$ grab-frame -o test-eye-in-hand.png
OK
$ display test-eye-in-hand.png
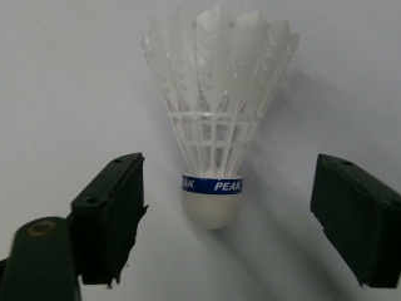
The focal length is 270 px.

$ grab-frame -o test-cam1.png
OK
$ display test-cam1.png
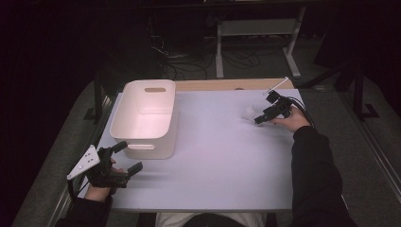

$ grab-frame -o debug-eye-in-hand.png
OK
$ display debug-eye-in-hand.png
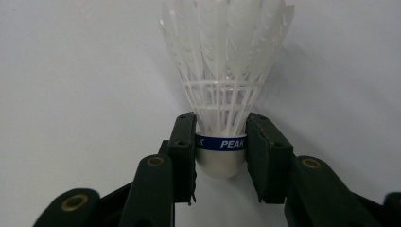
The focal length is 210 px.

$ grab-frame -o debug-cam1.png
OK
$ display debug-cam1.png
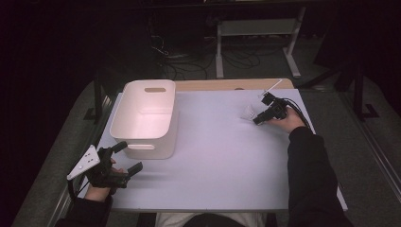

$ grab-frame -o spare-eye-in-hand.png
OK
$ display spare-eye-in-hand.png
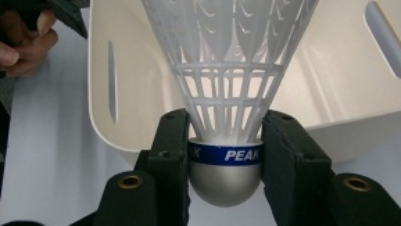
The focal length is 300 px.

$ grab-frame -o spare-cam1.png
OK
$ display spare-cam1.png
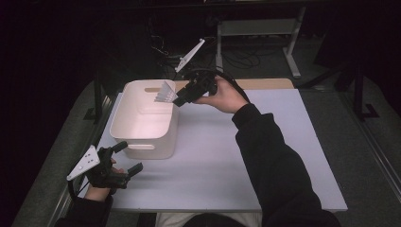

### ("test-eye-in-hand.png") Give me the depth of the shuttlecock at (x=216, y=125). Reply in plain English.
The camera is 10.1 cm from the shuttlecock at (x=216, y=125).

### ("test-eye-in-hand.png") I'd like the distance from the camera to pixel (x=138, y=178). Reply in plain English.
9.0 cm.

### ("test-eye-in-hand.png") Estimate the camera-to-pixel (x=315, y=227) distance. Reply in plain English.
It's 11.6 cm away.

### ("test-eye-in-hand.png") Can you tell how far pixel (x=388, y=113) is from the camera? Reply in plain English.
Somewhere near 12.6 cm.

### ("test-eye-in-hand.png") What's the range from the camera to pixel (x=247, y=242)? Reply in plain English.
11.9 cm.

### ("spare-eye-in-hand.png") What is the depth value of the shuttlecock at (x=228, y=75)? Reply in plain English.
About 7.6 cm.

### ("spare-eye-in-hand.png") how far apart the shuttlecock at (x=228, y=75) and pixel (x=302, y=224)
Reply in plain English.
It's about 4.1 cm.

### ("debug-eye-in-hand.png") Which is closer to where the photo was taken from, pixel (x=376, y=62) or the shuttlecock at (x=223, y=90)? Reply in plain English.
The shuttlecock at (x=223, y=90) is closer to the camera.

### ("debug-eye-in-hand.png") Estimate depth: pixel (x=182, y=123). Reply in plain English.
It's about 8.7 cm away.

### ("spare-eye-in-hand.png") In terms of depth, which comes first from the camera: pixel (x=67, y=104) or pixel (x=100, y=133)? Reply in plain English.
Closer: pixel (x=100, y=133)

